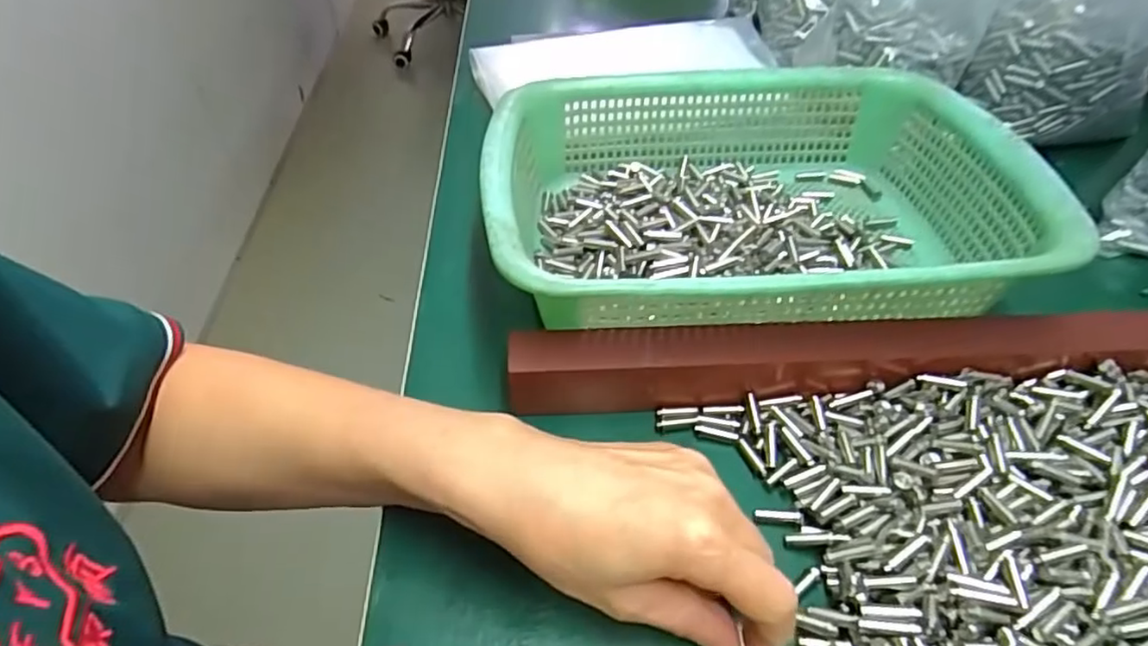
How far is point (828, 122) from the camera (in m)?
0.343
